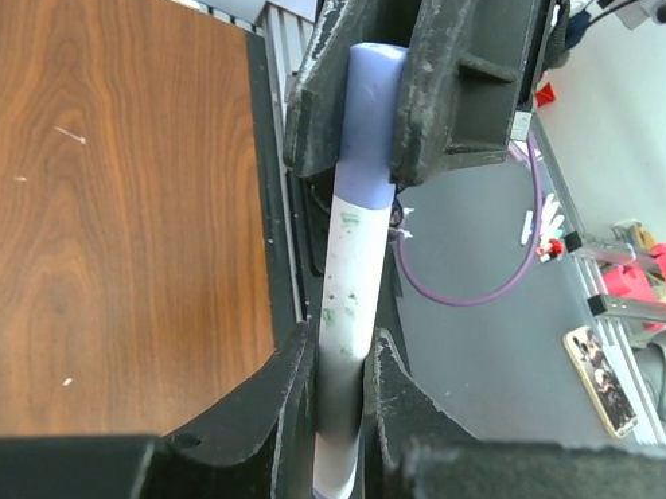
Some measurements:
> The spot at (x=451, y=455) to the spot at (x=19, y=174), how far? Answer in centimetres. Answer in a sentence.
As the crow flies, the spot at (x=451, y=455) to the spot at (x=19, y=174) is 46.9 cm.
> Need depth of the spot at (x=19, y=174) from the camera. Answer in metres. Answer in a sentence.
In camera coordinates, the spot at (x=19, y=174) has a depth of 0.422 m.
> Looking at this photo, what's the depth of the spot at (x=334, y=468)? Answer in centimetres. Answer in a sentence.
Measured from the camera, the spot at (x=334, y=468) is 12.9 cm away.
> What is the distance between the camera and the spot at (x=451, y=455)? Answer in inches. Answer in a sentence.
The estimated depth of the spot at (x=451, y=455) from the camera is 1.3 in.
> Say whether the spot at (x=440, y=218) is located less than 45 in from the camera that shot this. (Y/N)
Y.
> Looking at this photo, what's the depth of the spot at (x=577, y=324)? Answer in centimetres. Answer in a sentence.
The spot at (x=577, y=324) is at a depth of 75.6 cm.
